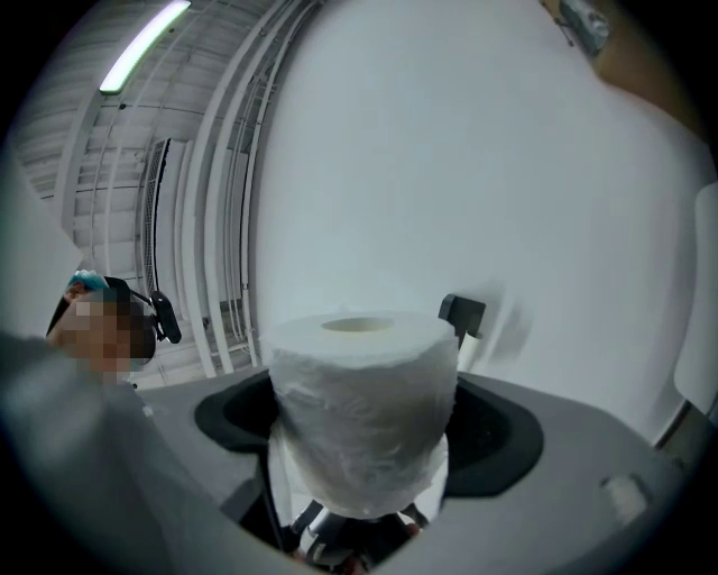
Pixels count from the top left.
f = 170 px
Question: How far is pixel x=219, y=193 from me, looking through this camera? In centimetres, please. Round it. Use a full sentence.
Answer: Pixel x=219, y=193 is at a depth of 105 centimetres.

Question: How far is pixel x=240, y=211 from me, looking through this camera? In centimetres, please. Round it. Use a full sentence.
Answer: Pixel x=240, y=211 is at a depth of 123 centimetres.

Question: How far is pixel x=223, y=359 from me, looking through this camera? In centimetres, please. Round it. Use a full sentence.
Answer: Pixel x=223, y=359 is at a depth of 127 centimetres.

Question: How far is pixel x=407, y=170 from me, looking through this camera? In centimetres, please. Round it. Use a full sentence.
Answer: Pixel x=407, y=170 is at a depth of 46 centimetres.

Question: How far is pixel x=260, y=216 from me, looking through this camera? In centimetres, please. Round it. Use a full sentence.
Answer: Pixel x=260, y=216 is at a depth of 118 centimetres.

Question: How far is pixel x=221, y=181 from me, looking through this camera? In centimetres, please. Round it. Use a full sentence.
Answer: Pixel x=221, y=181 is at a depth of 103 centimetres.

